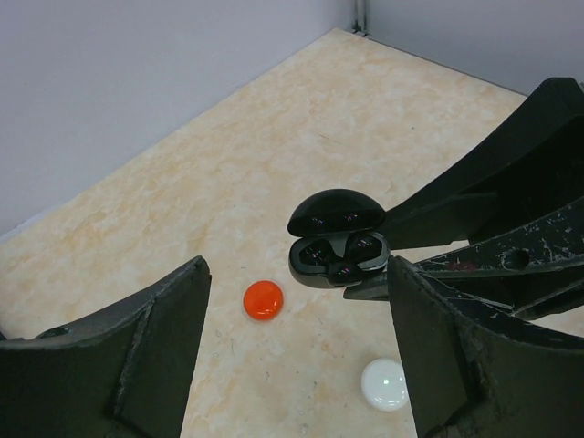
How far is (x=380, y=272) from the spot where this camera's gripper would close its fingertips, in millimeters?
43

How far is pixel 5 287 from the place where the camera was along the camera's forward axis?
52.7 centimetres

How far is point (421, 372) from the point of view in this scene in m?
0.11

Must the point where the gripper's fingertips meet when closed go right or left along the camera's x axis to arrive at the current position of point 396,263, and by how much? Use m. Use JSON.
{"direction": "right", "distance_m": 0.037}

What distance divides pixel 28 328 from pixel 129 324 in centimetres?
53.0

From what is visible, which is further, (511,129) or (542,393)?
(511,129)

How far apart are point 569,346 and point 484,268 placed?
82mm

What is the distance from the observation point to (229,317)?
0.44 m

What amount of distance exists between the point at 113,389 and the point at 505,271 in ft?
0.44

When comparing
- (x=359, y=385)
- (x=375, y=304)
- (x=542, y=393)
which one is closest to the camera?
(x=542, y=393)

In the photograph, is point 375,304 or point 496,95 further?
point 496,95

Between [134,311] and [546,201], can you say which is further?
[546,201]

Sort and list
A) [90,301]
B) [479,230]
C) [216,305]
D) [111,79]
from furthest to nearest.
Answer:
[111,79]
[90,301]
[216,305]
[479,230]

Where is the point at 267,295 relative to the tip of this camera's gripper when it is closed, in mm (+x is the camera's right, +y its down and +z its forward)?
(-36, 72, 281)

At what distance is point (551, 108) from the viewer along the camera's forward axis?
13.2 cm

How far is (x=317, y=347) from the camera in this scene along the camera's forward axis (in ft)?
1.32

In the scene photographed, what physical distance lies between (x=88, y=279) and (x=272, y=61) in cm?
54.4

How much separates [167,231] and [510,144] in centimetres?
48.8

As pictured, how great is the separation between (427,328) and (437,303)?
0.01 m

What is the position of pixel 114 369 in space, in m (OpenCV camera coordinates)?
(-0.037, 0.030, 0.071)

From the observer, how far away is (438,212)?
169 millimetres

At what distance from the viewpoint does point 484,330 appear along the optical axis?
0.247 ft

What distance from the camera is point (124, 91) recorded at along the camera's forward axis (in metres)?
0.59

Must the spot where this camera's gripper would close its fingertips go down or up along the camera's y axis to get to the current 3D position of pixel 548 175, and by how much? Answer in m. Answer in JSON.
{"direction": "up", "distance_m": 0.038}

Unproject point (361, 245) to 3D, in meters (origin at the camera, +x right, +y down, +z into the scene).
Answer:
(0.030, 0.012, 0.163)

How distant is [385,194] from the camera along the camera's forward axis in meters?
0.51

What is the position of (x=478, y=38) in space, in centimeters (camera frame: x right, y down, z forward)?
(33.7, -33.5, 65.3)
